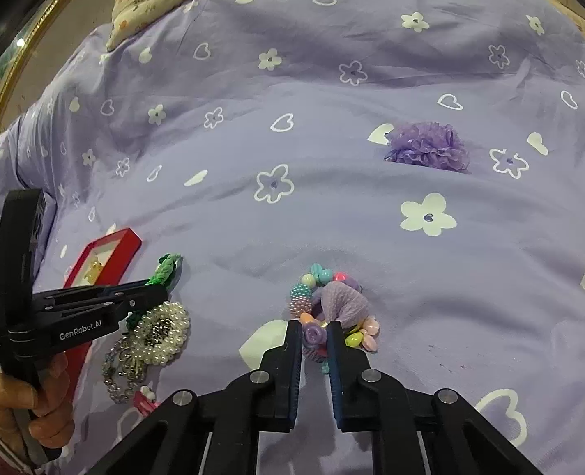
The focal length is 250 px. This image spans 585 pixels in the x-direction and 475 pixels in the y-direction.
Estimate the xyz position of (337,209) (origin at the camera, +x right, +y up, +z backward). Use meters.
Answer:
(0.036, 0.023, -0.202)

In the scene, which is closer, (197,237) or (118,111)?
(197,237)

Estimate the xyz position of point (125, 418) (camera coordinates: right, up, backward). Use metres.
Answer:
(-0.144, -0.143, -0.134)

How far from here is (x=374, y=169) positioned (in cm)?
20.4

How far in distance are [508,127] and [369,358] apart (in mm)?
358

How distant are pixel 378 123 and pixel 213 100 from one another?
11.89 inches

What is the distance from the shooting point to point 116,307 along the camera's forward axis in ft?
0.475

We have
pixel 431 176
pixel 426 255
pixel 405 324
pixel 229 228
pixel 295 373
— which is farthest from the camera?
pixel 229 228

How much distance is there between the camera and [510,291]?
0.351ft

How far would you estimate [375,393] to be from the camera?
0.065 meters

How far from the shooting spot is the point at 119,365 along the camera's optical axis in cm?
17.6

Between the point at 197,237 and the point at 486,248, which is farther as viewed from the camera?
the point at 197,237

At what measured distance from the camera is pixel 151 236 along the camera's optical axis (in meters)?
0.298

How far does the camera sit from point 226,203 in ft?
0.862

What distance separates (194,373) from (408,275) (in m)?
0.161

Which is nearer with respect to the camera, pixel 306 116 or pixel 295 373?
pixel 295 373

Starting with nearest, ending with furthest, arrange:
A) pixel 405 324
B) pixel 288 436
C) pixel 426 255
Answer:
pixel 288 436
pixel 405 324
pixel 426 255

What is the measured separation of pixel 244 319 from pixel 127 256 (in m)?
0.223

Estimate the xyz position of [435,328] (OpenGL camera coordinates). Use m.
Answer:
(0.079, -0.049, -0.117)

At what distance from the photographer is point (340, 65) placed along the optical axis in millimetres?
320

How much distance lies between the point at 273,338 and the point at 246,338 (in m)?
0.020

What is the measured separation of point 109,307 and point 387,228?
20.3cm

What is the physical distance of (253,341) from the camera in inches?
6.08
